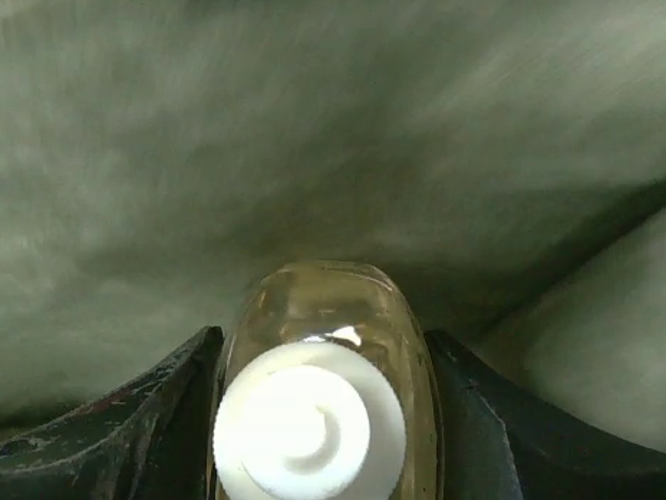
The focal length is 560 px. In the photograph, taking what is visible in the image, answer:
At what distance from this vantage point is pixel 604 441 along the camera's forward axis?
77 mm

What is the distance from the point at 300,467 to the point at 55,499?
35mm

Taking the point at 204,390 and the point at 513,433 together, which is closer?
the point at 513,433

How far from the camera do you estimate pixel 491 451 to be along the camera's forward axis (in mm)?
85

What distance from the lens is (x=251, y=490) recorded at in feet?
0.287

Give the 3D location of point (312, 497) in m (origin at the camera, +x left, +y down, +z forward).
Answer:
(0.003, 0.037, 0.084)

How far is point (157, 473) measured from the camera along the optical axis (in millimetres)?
98

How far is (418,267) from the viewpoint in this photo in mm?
137

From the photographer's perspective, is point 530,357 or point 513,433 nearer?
point 513,433

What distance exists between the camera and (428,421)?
11.3cm

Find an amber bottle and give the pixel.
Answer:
(313, 345)

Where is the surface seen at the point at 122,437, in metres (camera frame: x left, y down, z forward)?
(0.032, 0.028, 0.084)

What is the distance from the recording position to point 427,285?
0.478 ft

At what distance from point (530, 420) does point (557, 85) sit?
52 millimetres

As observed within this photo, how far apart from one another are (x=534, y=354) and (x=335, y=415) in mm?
76

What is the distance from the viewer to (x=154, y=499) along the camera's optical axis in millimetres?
96
